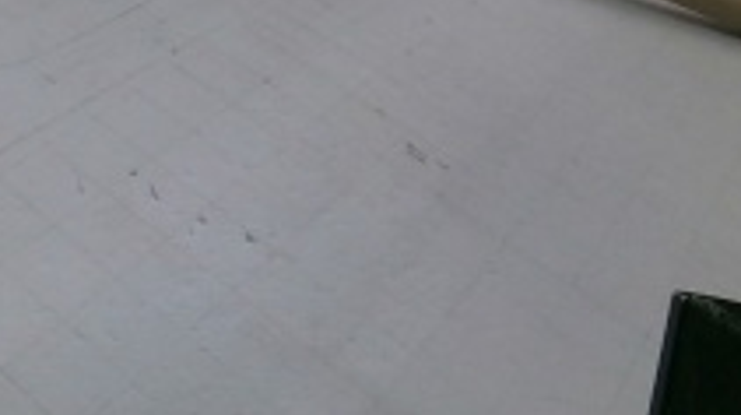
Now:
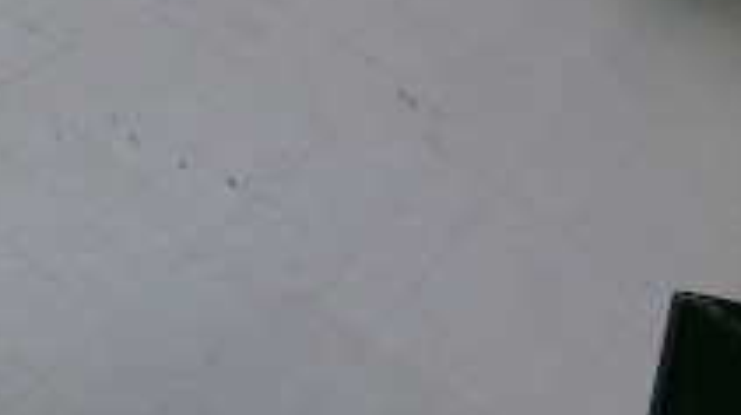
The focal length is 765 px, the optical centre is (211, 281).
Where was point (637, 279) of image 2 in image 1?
[638, 333]
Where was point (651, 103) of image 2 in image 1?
[647, 157]
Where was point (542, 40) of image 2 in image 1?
[542, 93]
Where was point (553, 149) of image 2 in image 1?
[555, 203]
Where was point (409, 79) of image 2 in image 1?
[416, 132]
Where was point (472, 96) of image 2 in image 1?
[477, 150]
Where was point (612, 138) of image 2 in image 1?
[611, 192]
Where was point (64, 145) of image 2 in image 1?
[88, 199]
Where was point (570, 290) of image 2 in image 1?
[575, 344]
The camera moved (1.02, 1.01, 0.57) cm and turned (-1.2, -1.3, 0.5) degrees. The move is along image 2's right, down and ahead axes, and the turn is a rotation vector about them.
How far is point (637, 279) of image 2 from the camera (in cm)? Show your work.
In image 1: (638, 333)
Lens distortion: small
Without the rotation = (638, 333) rotated by (1.2, 1.3, -0.5) degrees = (661, 314)
Disparity in y = 314 − 279 = 35 px
Pixels from centre = 314 − 281 = 33 px
Depth = (focal length × move down − pixels from centre × move ahead) ÷ disparity = (765 × 1.01 − 33 × 0.57) ÷ 35 = (772.65 − 18.81) ÷ 35 = 753.84 ÷ 35 = 21.5 cm
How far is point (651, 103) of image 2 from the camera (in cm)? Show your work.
In image 1: (647, 157)
Lens distortion: small
Without the rotation = (647, 157) rotated by (1.2, 1.3, -0.5) degrees = (671, 135)
Disparity in y = 135 − 103 = 32 px
Pixels from centre = 135 − 281 = -146 px
Depth = (focal length × move down − pixels from centre × move ahead) ÷ disparity = (765 × 1.01 − (-146) × 0.57) ÷ 32 = (772.65 − (-83.22)) ÷ 32 = 855.87 ÷ 32 = 26.7 cm
